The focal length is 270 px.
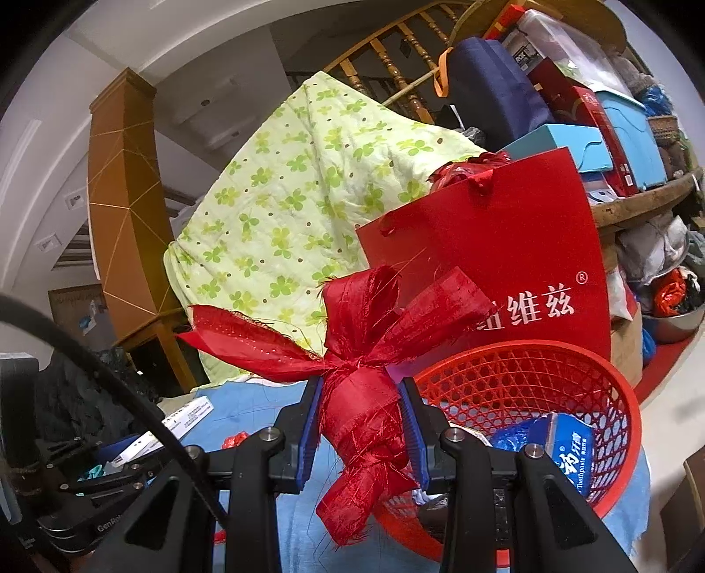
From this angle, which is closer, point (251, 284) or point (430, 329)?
point (430, 329)

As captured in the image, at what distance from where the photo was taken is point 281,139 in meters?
1.113

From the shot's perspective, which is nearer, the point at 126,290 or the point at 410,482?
the point at 410,482

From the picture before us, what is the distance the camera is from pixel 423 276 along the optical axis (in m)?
0.331

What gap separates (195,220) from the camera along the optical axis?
1.171 meters

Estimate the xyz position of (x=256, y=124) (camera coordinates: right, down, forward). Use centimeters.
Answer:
(-131.0, -242.7, 274.8)

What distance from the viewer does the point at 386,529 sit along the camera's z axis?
5.06 inches

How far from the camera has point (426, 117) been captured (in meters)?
1.142

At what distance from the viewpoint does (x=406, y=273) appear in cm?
35.7

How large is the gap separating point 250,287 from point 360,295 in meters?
1.134

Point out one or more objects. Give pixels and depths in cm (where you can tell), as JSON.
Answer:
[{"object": "red basket", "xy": [612, 396]}, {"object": "blue toothpaste box", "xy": [568, 449], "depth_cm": 15.2}]

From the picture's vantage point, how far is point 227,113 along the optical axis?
2.245 meters

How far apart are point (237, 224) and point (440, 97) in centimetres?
101.9

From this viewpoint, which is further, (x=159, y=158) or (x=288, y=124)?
(x=159, y=158)

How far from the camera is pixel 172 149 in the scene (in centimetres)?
208.9

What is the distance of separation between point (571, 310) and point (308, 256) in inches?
41.30

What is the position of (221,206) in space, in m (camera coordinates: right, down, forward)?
(-0.674, -0.518, 1.155)

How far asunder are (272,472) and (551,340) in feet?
1.013
